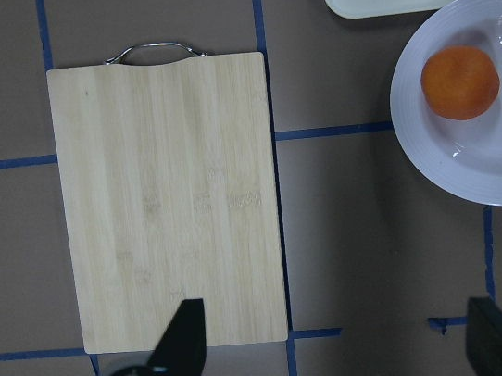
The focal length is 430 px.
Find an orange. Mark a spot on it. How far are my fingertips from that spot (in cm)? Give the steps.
Where the fingertips would meet: at (332, 309), depth ≈ 16.0 cm
Orange: at (459, 75), depth ≈ 41.8 cm
Ahead = object depth − fingertip depth = 41.8 − 16.0 = 25.8 cm
Right of the fingertips ≈ 14.4 cm
Down from the fingertips ≈ -13.5 cm
Distance = √(ahead² + right² + down²) = √(25.8² + 14.4² + (-13.5)²) = 32.5 cm
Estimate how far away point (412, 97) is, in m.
0.45
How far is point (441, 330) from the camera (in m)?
0.51
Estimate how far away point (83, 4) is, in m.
0.48
